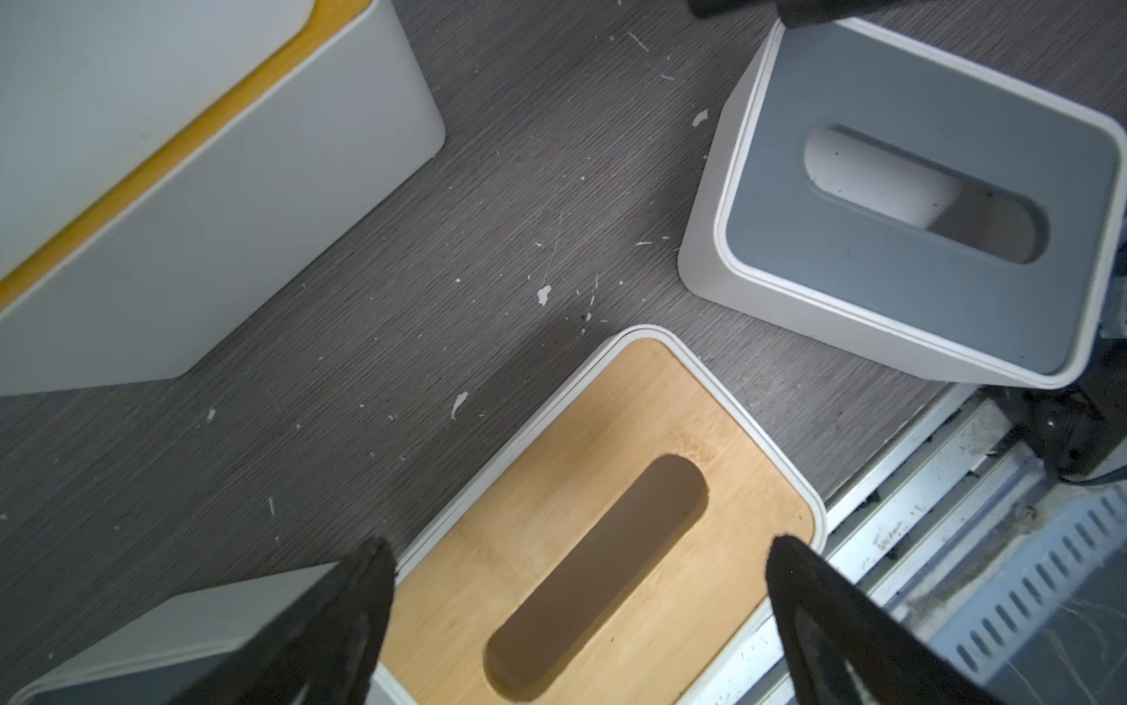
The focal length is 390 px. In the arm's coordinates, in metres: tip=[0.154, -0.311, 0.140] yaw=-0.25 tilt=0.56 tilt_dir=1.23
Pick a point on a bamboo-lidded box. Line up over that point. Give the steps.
Bamboo-lidded box: at (584, 588)
Where the gripper would land: (565, 486)
Offset right in the picture ~ 0.008 m
Offset up in the picture ~ -0.038 m
Picture right, in the arm's axes = (cos(yaw), sin(yaw)) = (cos(-0.25), sin(-0.25)) = (0.969, -0.247)
Picture up, in the arm's axes = (-sin(yaw), cos(yaw)) = (0.247, 0.969)
Move = offset right * picture right + offset up * picture up = 0.008 * (0.969, -0.247) + (-0.038) * (0.247, 0.969) = (-0.002, -0.039) m
New position = tip + move = (0.154, -0.311) + (-0.002, -0.039) = (0.152, -0.350) m
Length of the move = sqrt((-0.002)**2 + (-0.039)**2) = 0.039 m
Already lined up (within 0.02 m)? 0.039 >= 0.02, so no
